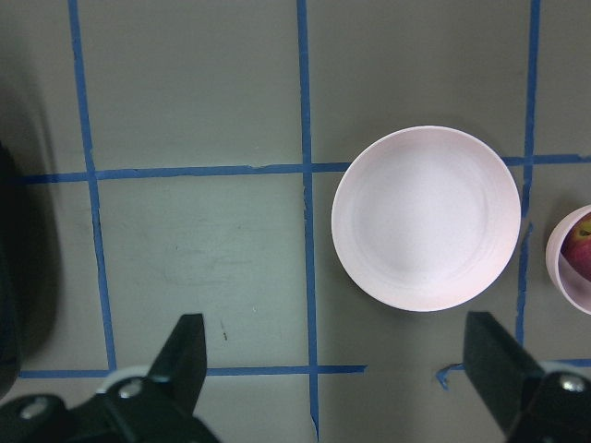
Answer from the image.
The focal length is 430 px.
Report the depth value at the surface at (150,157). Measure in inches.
18.4in
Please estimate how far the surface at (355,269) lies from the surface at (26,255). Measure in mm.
370mm
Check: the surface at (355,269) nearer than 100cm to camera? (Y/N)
Y
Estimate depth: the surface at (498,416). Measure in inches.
4.7in
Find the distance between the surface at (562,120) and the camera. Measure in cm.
45.6cm
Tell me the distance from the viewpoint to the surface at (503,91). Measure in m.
0.452m
